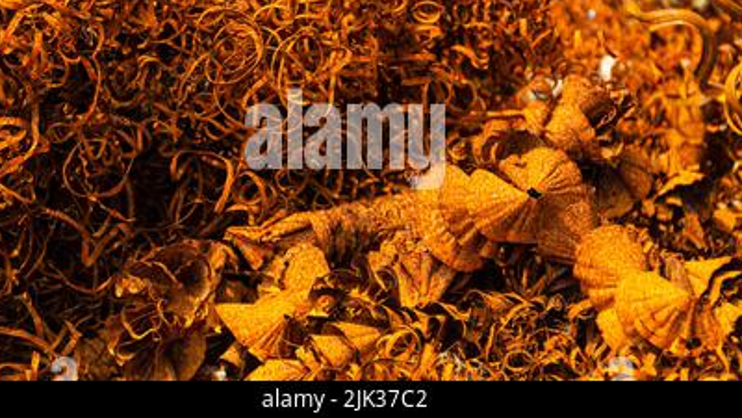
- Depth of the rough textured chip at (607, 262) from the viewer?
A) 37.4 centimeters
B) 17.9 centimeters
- A)
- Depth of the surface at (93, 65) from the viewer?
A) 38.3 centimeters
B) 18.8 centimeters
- A)
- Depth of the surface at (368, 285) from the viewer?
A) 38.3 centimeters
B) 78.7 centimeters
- A)
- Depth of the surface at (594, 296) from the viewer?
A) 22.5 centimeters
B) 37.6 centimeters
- B)
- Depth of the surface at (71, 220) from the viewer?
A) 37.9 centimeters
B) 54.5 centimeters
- A)
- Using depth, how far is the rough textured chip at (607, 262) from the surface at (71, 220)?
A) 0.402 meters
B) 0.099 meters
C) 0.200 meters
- B)
